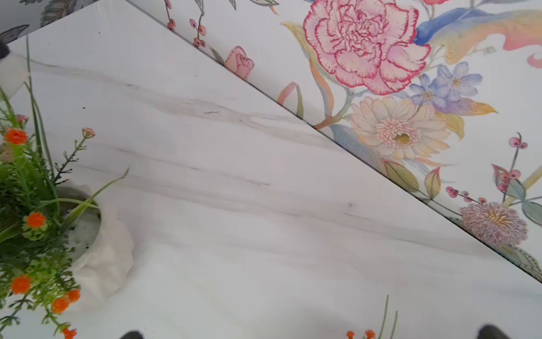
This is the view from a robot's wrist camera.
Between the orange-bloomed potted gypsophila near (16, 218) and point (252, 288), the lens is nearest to the orange-bloomed potted gypsophila near (16, 218).
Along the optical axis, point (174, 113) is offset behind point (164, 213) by 0.08 m.
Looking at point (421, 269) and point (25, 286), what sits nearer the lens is point (25, 286).
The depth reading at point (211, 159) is 0.45 m.
